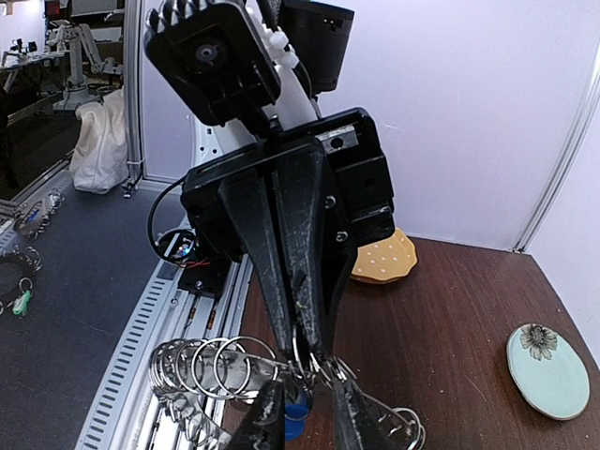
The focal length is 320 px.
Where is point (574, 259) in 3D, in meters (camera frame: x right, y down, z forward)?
(0.632, 0.087, 0.556)

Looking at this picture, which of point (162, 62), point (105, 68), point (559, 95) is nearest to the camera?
point (162, 62)

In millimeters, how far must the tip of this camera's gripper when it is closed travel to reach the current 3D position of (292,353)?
14

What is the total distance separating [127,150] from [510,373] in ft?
2.809

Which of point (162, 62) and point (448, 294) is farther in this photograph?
point (448, 294)

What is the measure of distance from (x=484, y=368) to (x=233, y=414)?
1.227ft

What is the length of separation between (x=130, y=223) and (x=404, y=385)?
1.772 ft

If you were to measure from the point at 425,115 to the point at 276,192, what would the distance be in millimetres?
577

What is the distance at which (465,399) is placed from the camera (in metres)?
0.362

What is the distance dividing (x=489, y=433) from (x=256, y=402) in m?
0.431

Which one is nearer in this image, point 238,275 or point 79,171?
point 238,275

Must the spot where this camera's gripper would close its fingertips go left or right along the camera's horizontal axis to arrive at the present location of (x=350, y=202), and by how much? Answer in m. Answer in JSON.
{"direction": "right", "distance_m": 0.022}

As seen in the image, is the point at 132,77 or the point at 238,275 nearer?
the point at 238,275

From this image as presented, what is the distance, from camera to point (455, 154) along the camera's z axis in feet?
2.093

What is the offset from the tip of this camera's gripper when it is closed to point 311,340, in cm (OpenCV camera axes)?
(0.1, -1.8, 0.3)

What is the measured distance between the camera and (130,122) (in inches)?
23.29

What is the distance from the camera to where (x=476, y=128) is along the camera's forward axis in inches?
23.72

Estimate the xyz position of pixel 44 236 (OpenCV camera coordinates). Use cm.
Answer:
(-49.0, 2.8, 46.2)

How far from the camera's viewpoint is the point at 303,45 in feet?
0.559

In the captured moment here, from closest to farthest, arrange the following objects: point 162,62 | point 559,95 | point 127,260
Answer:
point 162,62 → point 127,260 → point 559,95

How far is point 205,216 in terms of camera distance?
0.150 meters

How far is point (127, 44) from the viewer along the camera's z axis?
49.6 centimetres

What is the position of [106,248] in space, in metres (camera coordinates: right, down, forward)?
(-0.344, 0.047, 0.480)

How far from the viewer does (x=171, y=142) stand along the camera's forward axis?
2.083 ft

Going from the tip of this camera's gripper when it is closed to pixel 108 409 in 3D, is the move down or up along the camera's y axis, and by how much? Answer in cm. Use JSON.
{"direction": "down", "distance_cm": 16.1}

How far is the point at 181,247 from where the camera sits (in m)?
0.525

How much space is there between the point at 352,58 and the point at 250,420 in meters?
0.600
